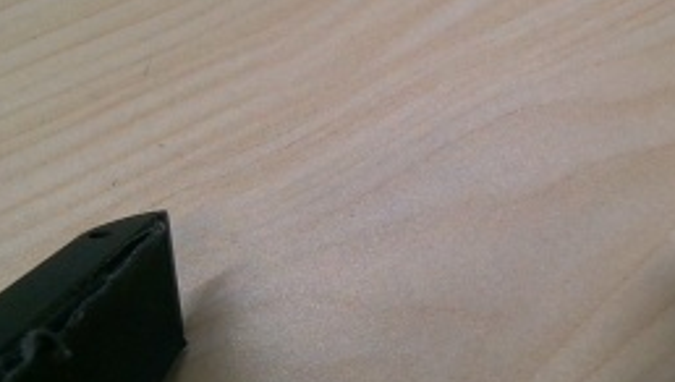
the point at column 142, row 142-the point at column 252, row 338 closer to camera: The point at column 252, row 338
distance camera to the point at column 338, row 153: 4.5 inches
the point at column 673, row 61 camera depth: 4.6 inches
point-to-point distance the point at column 338, row 153–the point at column 142, row 142: 1.6 inches
the point at column 176, row 32 depth beyond the point at column 519, row 249: 1.3 inches
Euclidean the point at column 252, row 338–the point at column 673, row 61: 4.1 inches
lens-to-point at column 273, row 252 distance: 4.2 inches
